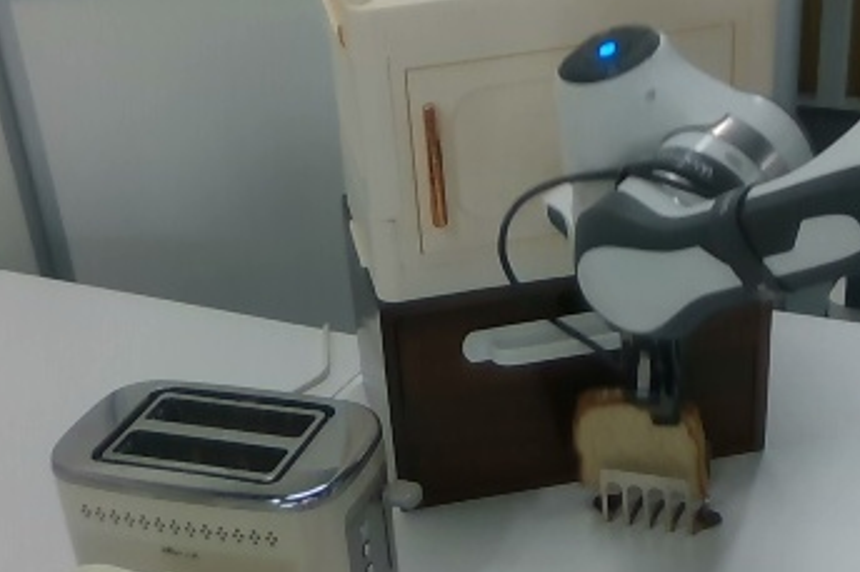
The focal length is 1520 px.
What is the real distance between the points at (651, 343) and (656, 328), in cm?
19.0
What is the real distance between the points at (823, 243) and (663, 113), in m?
0.189
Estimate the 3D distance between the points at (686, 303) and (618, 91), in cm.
15.4
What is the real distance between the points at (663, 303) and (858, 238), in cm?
14.4
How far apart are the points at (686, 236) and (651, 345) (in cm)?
25.6
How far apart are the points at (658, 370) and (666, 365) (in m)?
0.010
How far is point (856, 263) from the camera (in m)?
0.835
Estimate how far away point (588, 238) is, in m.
0.951
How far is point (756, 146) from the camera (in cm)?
95.7
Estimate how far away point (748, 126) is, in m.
0.964
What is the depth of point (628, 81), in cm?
97.4
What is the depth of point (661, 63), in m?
0.979
